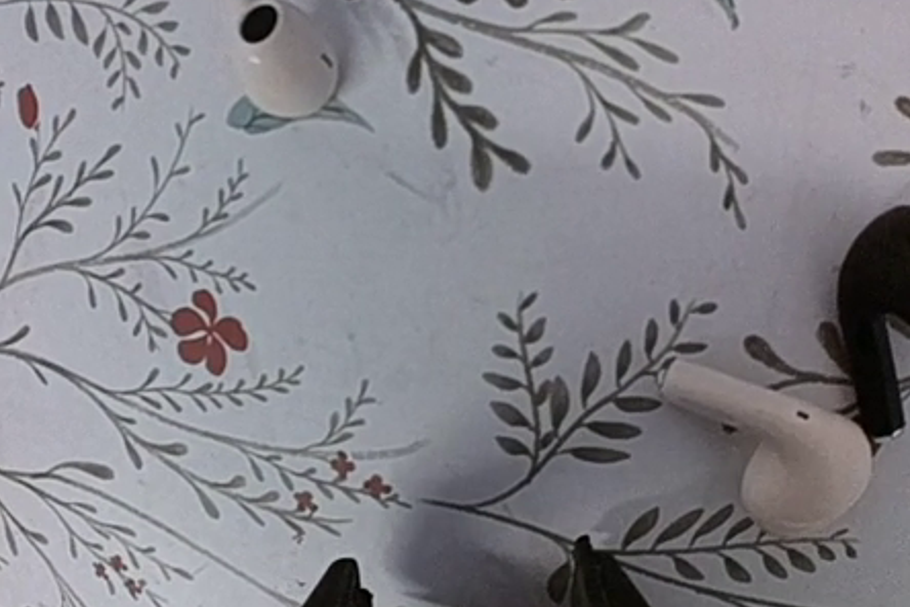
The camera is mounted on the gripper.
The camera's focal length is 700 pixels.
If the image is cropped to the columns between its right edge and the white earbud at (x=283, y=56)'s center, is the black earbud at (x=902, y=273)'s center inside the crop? yes
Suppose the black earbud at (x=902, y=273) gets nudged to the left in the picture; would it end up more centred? yes
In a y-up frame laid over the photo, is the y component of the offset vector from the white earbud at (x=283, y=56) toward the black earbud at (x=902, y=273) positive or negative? negative
